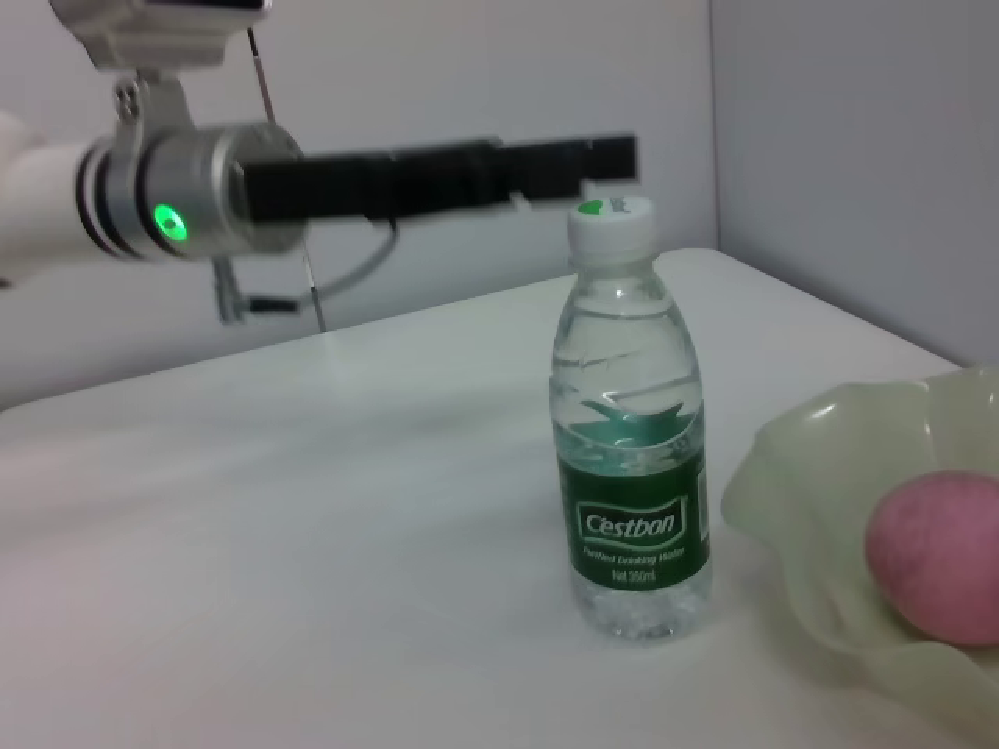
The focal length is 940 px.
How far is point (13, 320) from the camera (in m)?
0.706
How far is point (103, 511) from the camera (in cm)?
55.2
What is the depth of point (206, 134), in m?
0.386
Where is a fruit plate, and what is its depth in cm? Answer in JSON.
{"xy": [817, 472], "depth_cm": 42.2}
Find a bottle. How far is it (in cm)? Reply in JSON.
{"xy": [626, 373], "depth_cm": 34.5}
